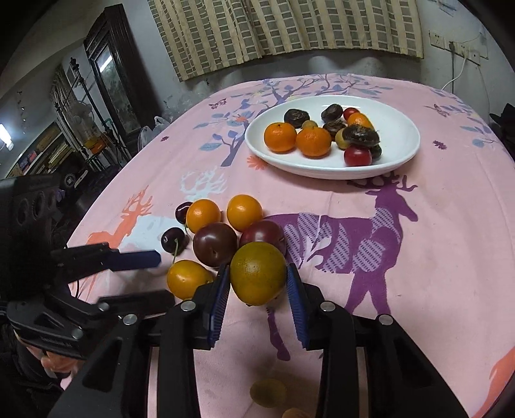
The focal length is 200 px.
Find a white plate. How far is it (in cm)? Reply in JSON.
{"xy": [399, 135], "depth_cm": 21.3}
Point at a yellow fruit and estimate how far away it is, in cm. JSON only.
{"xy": [258, 266], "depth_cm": 11.0}
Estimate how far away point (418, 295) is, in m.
0.11
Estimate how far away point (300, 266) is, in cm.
16.0
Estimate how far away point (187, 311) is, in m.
0.07
